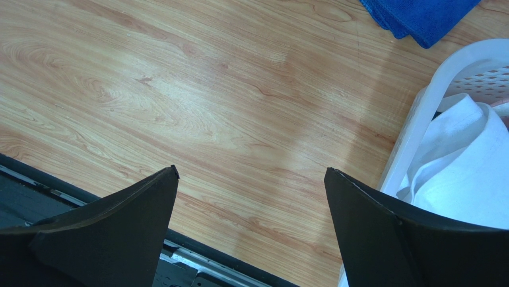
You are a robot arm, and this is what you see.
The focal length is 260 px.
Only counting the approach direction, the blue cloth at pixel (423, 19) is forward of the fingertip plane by 17.5 centimeters.
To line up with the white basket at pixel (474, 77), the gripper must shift right.
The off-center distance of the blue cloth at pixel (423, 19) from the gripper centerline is 17.3 centimeters to the right.
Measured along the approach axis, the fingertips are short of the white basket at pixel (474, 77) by 11.3 centimeters.
